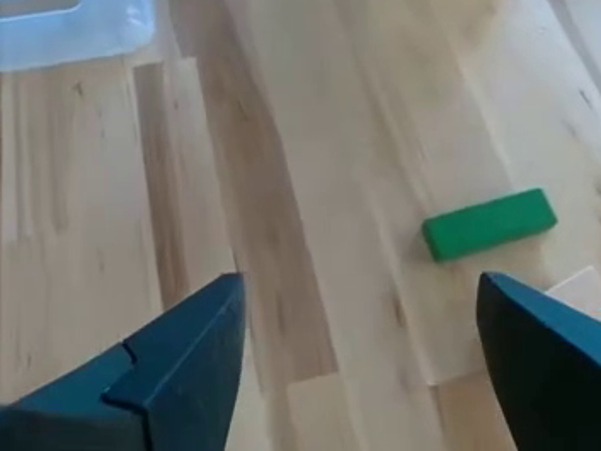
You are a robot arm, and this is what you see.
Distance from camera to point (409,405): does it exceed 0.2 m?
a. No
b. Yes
b
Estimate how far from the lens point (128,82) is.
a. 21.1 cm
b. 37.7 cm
b
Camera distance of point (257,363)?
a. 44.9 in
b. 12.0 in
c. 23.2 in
b
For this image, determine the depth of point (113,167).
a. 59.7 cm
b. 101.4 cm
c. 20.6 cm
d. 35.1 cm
d
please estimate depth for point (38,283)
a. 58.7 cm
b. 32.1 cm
b
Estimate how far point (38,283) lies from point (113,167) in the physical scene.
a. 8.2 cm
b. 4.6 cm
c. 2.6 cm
a
